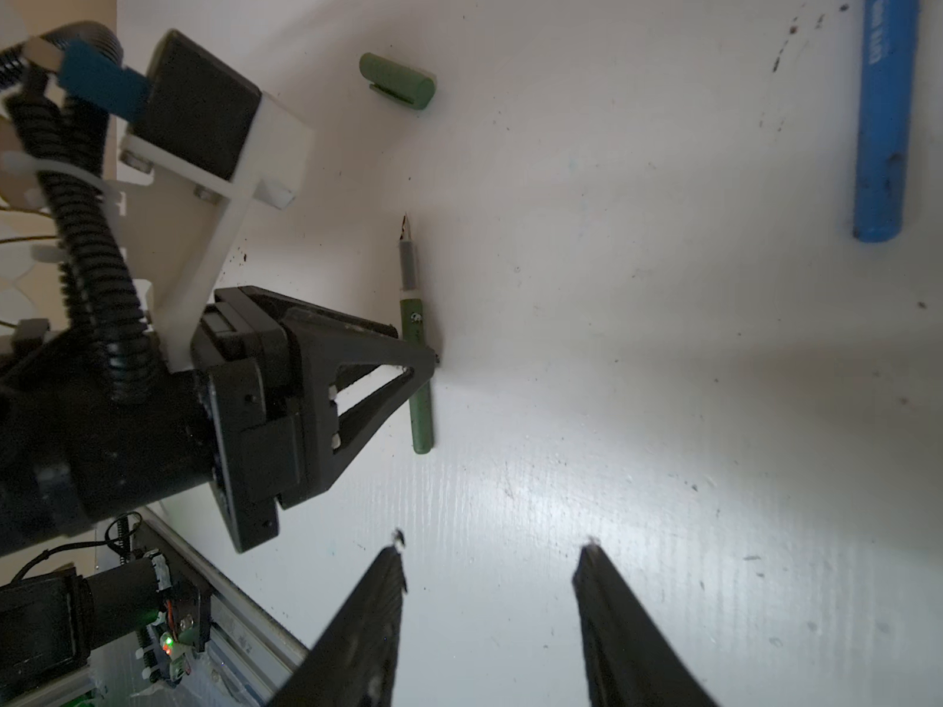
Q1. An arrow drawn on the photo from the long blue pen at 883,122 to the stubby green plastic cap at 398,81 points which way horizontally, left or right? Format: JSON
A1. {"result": "left"}

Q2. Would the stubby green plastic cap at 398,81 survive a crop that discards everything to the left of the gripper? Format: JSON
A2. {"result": "no"}

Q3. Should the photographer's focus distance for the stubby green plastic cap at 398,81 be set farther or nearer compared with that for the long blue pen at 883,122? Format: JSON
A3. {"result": "farther"}

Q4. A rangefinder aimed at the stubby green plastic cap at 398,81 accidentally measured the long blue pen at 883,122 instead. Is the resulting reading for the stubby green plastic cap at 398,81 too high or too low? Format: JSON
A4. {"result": "too low"}

